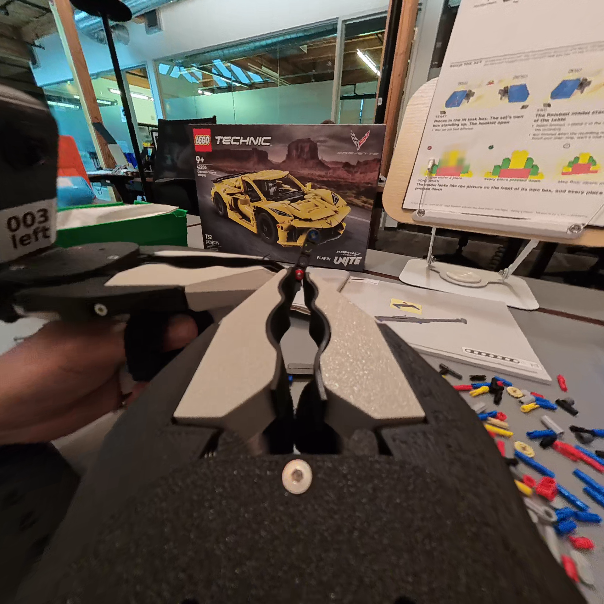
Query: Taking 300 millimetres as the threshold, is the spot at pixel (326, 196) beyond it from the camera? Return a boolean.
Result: true
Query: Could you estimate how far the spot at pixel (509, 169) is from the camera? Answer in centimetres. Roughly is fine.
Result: 38 centimetres
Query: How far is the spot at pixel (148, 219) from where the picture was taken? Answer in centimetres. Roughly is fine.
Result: 48 centimetres
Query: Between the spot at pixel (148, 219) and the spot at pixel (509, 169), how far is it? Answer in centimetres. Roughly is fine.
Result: 61 centimetres
